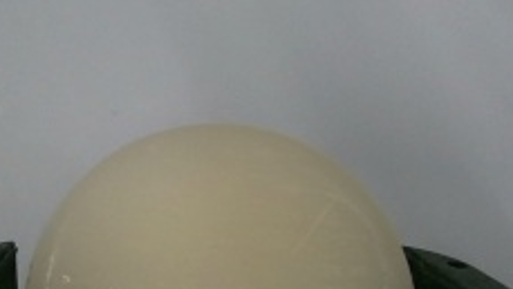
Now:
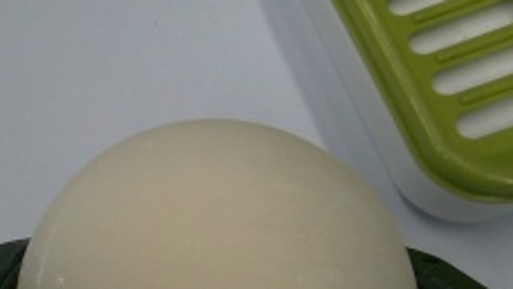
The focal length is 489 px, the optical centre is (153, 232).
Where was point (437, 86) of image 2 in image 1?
out of view
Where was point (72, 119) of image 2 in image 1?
out of view
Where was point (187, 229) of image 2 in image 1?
moved
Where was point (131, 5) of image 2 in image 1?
out of view
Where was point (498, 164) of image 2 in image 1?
out of view
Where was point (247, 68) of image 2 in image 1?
out of view
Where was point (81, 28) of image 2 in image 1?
out of view
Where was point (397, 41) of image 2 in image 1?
out of view
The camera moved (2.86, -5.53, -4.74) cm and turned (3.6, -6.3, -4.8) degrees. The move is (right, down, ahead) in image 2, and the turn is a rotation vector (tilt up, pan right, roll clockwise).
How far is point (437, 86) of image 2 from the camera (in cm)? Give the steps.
Match in image 1: out of view, so can't triangulate
Estimated depth ≈ 15.3 cm
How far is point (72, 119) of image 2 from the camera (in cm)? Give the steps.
Match in image 1: out of view, so can't triangulate
Estimated depth ≈ 19.7 cm
